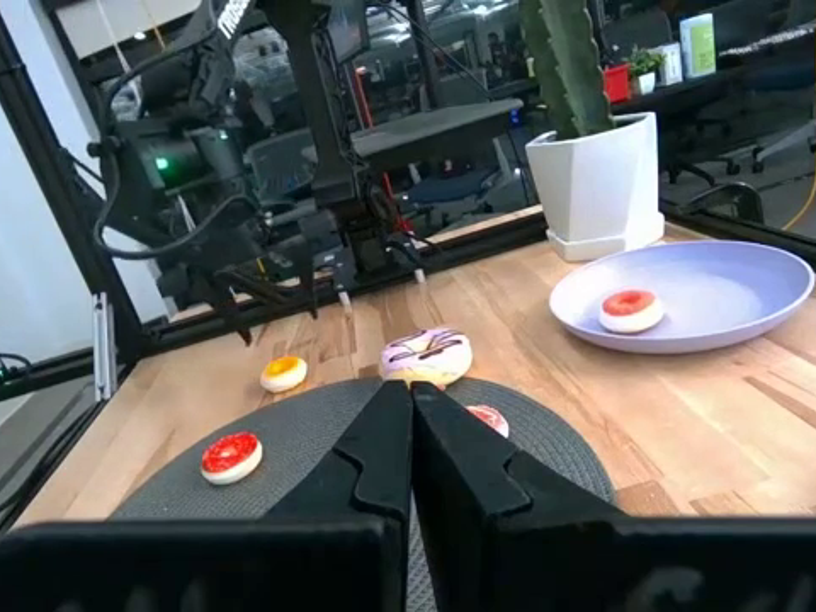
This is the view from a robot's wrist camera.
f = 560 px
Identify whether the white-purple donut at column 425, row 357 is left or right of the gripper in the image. right
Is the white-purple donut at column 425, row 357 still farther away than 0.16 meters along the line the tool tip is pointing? Yes
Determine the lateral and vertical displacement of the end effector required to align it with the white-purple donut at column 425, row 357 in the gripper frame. 0.043 meters right, then 0.149 meters down
